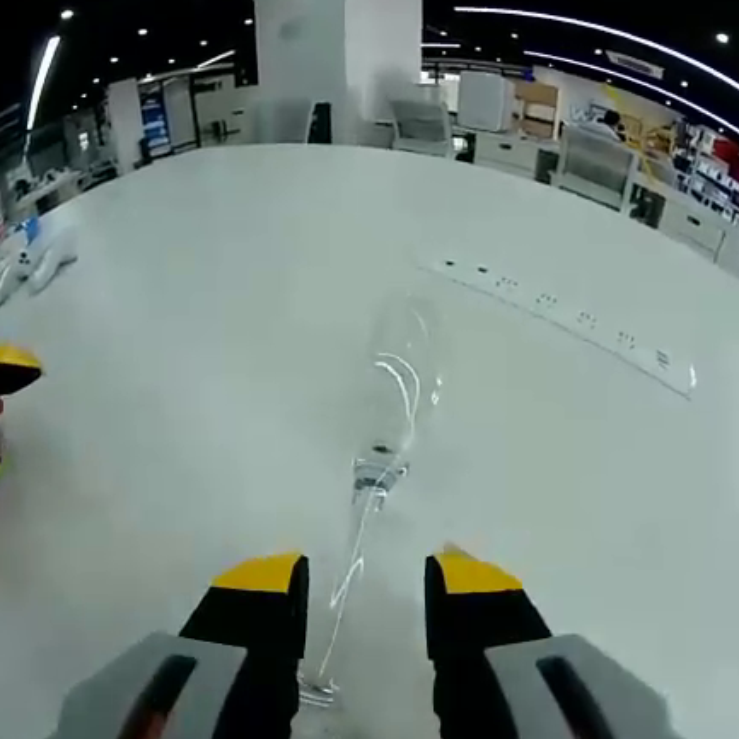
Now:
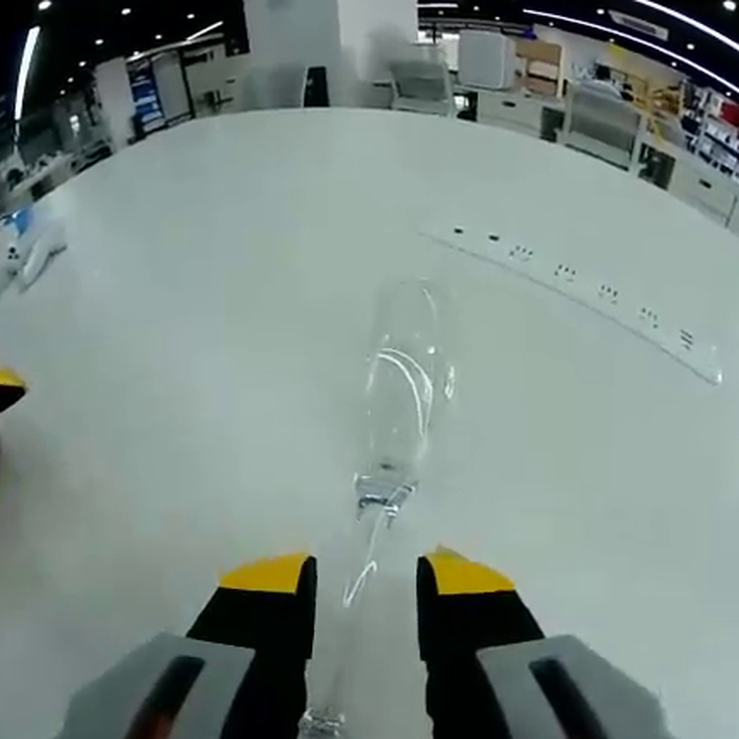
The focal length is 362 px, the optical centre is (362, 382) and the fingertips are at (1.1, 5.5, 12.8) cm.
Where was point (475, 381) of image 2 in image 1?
[463, 398]
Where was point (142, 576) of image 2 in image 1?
[136, 574]
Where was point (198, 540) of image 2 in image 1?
[194, 538]
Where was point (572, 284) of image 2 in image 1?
[552, 310]
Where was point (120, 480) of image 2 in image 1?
[121, 477]
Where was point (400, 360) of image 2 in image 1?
[391, 365]
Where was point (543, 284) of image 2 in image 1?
[528, 311]
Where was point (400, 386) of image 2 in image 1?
[390, 386]
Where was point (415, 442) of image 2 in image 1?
[404, 432]
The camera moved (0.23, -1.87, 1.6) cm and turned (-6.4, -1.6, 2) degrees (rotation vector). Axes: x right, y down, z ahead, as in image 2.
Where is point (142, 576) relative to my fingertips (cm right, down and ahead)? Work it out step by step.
Same point in image 1: (136, 574)
Lens distortion: too large to triangulate
Estimated depth: about 14.5 cm
Right of the camera: about -11.6 cm
Down from the camera: about 10.2 cm
Offset = (right, down, depth) - fingertips = (-11.6, 10.2, 14.5) - (1.1, 5.5, 12.8) = (-12.7, 4.7, 1.7) cm
Between the fingers? no
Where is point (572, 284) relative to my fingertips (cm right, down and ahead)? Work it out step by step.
Same point in image 1: (552, 310)
Lens distortion: too large to triangulate
Estimated depth: about 26.4 cm
Right of the camera: about 18.0 cm
Down from the camera: about -8.4 cm
Offset = (right, down, depth) - fingertips = (18.0, -8.4, 26.4) - (1.1, 5.5, 12.8) = (16.9, -13.9, 13.6) cm
Between the fingers? no
